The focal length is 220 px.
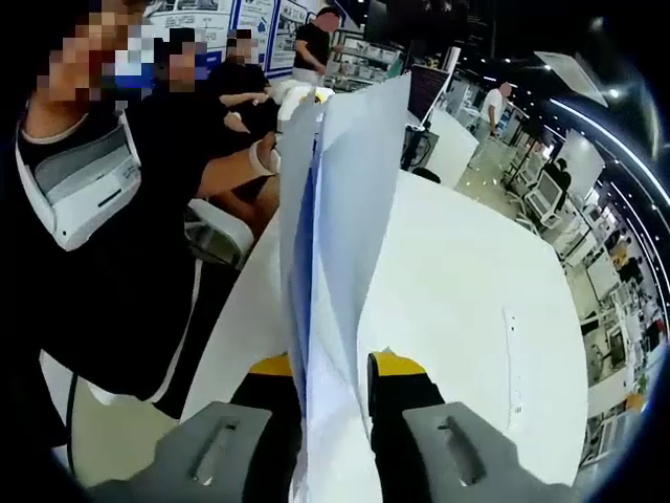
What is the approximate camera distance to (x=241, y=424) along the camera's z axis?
4.4 cm

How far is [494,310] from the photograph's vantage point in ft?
1.219

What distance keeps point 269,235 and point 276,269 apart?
0.085 m

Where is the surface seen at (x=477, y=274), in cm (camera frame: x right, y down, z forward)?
(32.3, 4.5, 42.7)

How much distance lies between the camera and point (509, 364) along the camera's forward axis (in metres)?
0.298

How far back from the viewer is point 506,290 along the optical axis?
1.322 feet

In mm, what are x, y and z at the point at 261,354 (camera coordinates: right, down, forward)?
(-116, 155, 300)

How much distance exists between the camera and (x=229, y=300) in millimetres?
348

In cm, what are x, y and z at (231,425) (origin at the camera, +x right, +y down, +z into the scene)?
(-3.0, 4.9, 4.3)

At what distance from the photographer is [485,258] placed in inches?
17.93

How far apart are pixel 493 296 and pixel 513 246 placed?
230 mm

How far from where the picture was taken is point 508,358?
0.305 metres

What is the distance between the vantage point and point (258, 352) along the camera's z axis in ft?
0.992

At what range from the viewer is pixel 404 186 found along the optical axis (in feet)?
1.948
